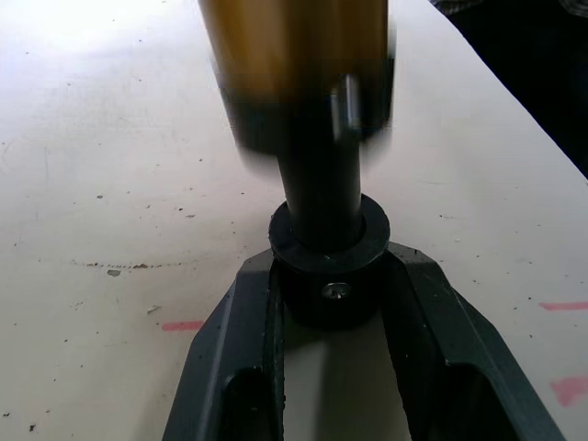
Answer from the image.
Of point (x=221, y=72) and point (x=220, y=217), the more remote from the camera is point (x=220, y=217).
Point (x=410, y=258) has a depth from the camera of 3.1 inches.
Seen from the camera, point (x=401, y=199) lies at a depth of 5.0 inches.
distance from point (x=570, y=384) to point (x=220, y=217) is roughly 4.2 inches
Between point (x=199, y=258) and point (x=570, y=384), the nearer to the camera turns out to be point (x=570, y=384).
